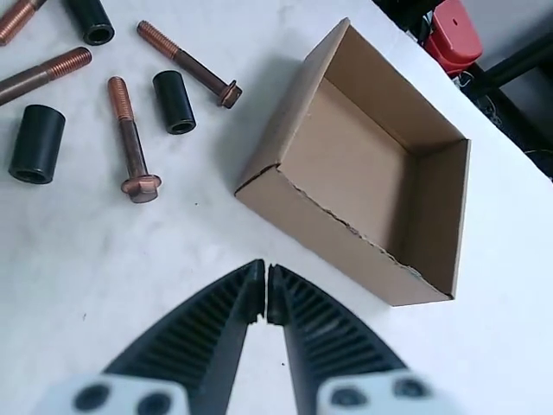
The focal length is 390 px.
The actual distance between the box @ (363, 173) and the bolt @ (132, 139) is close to 0.18 m.
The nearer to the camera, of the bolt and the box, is the bolt.
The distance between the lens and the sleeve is 0.22 m.
